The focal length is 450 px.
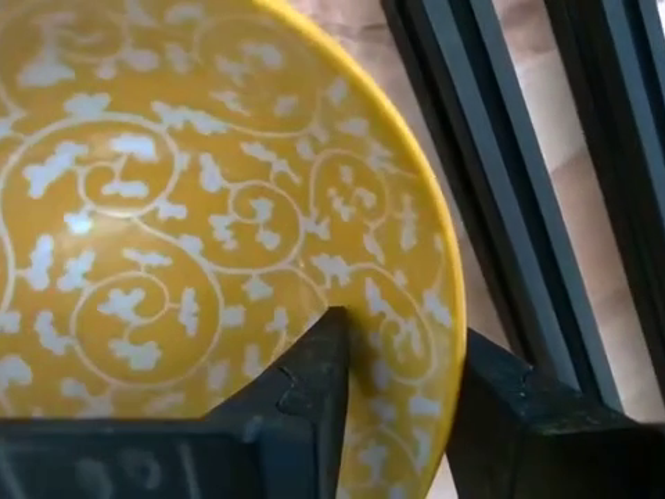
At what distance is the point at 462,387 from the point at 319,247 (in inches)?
1.71

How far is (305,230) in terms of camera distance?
4.10 inches

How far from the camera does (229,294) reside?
4.41 inches

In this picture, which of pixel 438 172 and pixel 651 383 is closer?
pixel 438 172

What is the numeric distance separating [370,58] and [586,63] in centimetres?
6.8

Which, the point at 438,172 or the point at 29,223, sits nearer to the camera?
the point at 29,223

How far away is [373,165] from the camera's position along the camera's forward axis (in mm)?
80

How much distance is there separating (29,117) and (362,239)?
0.240 ft

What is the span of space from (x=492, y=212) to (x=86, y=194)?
104 mm

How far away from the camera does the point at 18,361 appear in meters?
0.10

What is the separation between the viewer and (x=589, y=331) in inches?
5.64

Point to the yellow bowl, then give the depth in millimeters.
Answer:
(135,221), 107 millimeters

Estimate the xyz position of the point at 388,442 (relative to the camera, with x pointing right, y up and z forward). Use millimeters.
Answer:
(11, -38, 88)

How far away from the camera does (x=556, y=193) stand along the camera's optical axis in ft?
0.45

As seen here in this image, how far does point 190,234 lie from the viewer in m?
0.11

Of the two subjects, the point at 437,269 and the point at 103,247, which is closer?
the point at 437,269

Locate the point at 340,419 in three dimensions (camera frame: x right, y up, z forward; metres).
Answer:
(0.001, -0.032, 0.085)

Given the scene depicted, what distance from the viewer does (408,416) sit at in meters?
0.08
